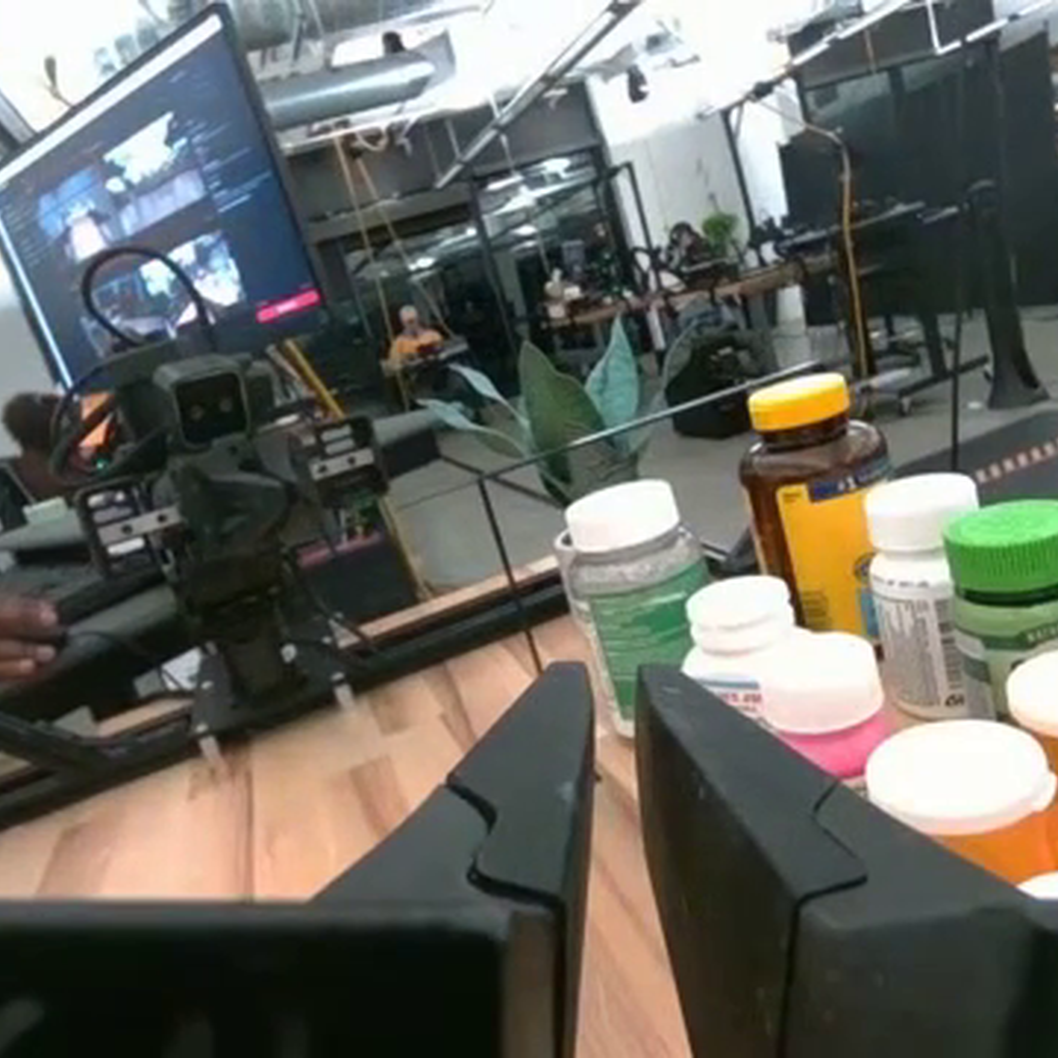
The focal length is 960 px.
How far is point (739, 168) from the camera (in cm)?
495.0
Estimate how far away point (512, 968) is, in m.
0.039
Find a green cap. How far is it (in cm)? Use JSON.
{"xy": [1018, 542], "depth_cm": 30.5}
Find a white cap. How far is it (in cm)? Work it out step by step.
Location: (959, 777)
Edge pixels: (869, 787), (1047, 769)
Size in the image = sqrt((1047 - 869)^2 + (787 - 769)^2) = 179 px
Real size: about 4.3 cm
Distance from the camera = focal length * real size / size in the image = 960 * 4.3 / 179 = 23.1 cm
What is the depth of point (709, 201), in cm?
501.3
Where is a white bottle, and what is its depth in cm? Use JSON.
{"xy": [912, 504], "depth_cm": 37.9}
